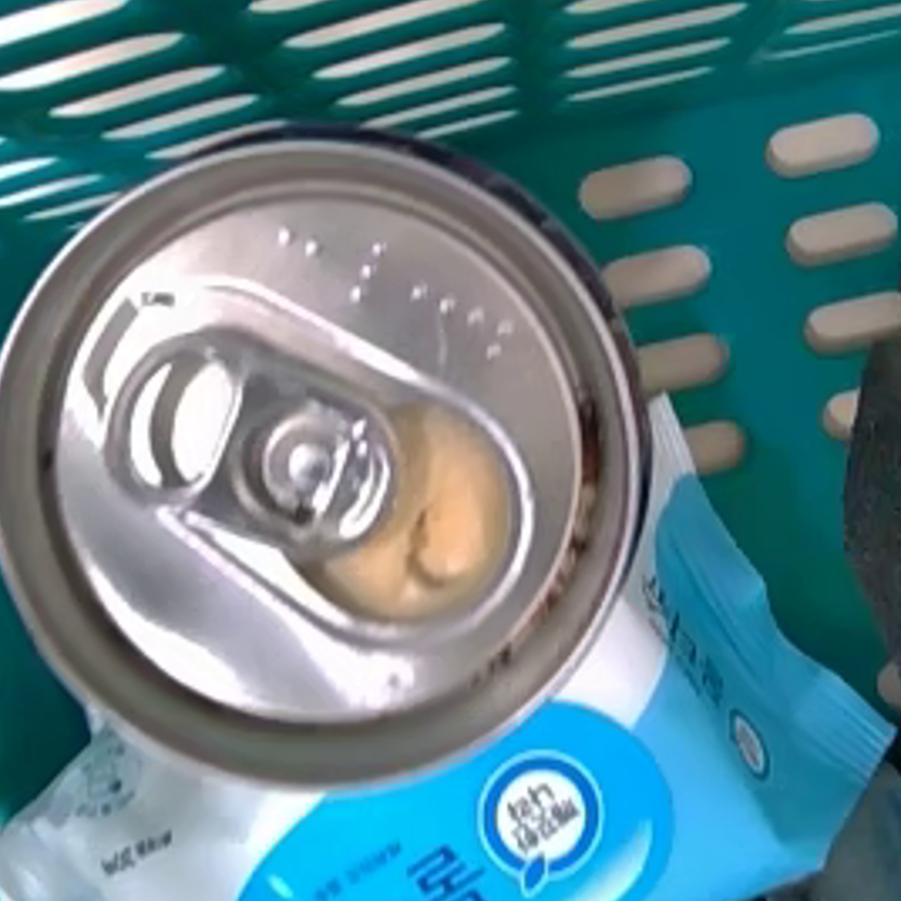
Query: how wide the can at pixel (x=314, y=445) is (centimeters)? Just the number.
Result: 5.5
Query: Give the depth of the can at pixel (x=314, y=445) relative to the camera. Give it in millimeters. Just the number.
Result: 108
